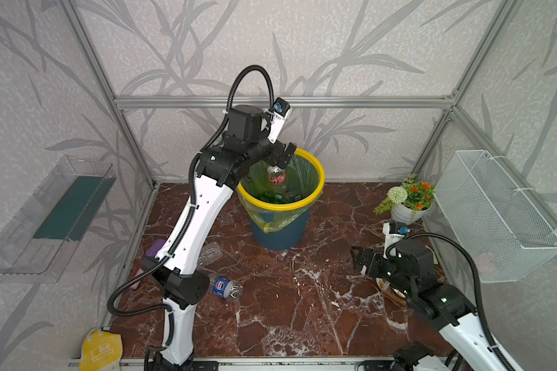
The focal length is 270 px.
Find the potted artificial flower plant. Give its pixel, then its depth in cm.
(406, 202), 99.9 cm
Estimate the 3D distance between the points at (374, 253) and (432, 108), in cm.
69.2
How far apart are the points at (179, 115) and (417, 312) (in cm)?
97.6
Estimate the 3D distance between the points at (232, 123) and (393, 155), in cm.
91.9
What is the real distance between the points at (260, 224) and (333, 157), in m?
0.53
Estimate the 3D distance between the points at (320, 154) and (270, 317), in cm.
69.8
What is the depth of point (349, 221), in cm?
110.7
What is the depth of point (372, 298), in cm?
90.0
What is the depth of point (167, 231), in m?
1.08
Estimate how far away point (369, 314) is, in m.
0.87
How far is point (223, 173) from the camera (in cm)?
49.8
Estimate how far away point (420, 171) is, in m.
1.21
